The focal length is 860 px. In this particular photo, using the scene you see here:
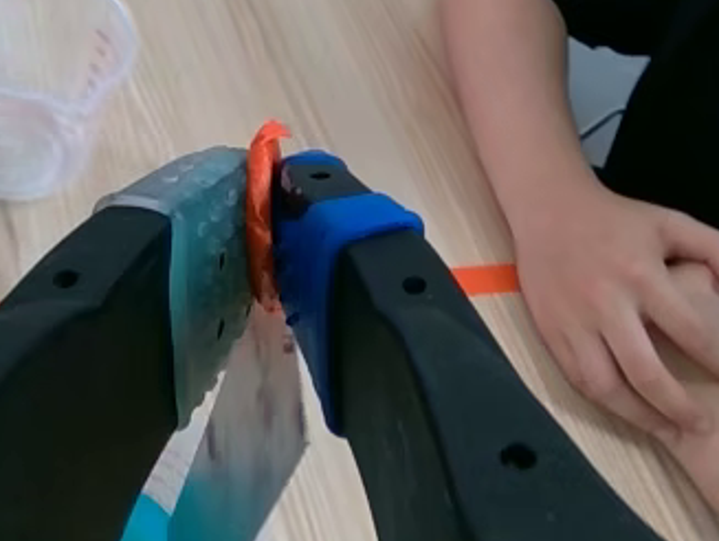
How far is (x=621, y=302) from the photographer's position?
0.472 m

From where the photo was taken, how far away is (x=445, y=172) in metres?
0.566

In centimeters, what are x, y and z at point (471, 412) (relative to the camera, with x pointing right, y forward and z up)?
(0.9, 7.4, -1.2)

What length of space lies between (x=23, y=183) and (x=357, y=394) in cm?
34.2

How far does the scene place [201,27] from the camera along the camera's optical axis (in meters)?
0.548

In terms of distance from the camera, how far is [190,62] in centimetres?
52.5

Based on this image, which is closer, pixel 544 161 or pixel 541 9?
pixel 544 161

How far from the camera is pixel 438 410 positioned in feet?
0.243

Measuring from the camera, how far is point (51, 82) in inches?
17.23

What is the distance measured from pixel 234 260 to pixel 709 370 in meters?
0.415

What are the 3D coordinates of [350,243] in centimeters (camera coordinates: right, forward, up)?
(-0.1, 10.2, 0.3)

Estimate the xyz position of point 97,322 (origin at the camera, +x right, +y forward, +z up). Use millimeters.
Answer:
(-26, 86, -5)

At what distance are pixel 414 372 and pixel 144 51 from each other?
18.79 inches

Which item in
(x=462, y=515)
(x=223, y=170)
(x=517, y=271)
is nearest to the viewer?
(x=462, y=515)

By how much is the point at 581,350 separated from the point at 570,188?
0.101 meters

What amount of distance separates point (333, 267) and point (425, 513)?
1.44 inches

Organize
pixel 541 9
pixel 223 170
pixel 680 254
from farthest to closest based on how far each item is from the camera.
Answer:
1. pixel 541 9
2. pixel 680 254
3. pixel 223 170

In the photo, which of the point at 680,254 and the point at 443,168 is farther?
the point at 443,168

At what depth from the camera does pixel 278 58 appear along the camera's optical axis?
1.842 feet

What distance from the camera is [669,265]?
50.0 cm

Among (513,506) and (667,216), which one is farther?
(667,216)

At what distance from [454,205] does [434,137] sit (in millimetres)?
59

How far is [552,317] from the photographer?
49.7 cm
